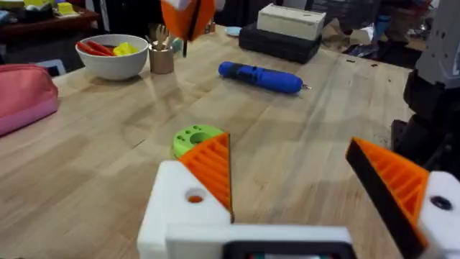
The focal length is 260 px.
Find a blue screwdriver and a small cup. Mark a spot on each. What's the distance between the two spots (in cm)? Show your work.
Blue screwdriver: pixel (278, 81), depth ≈ 59.7 cm
Small cup: pixel (160, 57), depth ≈ 62.3 cm
Offset across the image ≈ 28.3 cm
Depth offset = 62.3 - 59.7 = 2.6 cm
Total distance = √(offset across the image² + depth offset²) = √(28.3² + 2.6²) = 28.4 cm
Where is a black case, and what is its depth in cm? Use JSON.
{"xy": [292, 49], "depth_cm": 76.8}
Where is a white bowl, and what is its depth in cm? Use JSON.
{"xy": [118, 67], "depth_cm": 55.6}
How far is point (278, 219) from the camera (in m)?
0.336
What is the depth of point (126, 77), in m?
0.585
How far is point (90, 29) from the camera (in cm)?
207.2
